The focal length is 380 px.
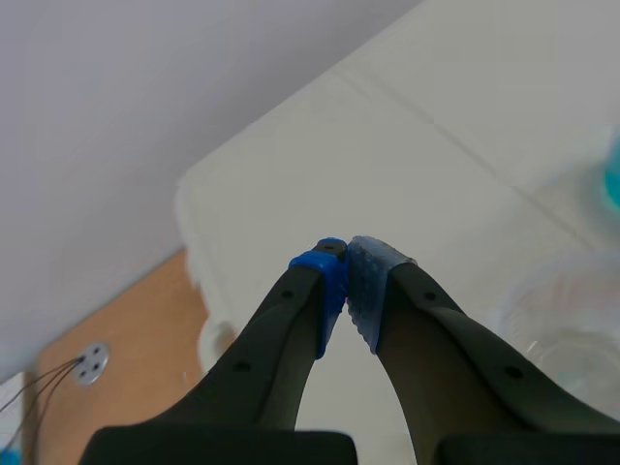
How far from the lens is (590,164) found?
0.950 feet

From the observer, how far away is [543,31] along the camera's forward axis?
14.72 inches

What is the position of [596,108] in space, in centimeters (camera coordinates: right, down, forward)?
(23.5, -11.0, 31.2)

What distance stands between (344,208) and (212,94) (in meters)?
0.327

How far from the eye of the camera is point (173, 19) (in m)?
0.476

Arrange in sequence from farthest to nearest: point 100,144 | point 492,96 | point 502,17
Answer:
point 100,144 > point 502,17 > point 492,96

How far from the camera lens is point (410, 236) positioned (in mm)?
318

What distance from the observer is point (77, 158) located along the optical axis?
0.532 m

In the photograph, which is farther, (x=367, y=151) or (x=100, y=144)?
(x=100, y=144)

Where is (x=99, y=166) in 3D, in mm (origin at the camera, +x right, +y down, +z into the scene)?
(-312, -109, 553)

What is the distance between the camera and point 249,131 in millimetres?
477

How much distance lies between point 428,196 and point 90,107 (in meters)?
0.449

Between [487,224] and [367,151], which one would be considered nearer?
[487,224]

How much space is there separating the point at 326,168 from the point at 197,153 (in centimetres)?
30.4

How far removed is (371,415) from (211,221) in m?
0.260

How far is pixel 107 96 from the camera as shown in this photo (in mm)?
498

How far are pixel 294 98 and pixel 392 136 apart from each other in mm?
158

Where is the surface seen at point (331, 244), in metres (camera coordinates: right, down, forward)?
(0.006, 0.001, 0.127)

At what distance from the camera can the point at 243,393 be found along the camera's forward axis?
0.207 ft

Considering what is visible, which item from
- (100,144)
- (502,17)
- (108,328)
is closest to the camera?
(502,17)

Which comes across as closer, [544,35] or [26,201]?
[544,35]

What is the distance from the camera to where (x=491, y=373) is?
66mm

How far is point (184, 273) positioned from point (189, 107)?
11.76 inches
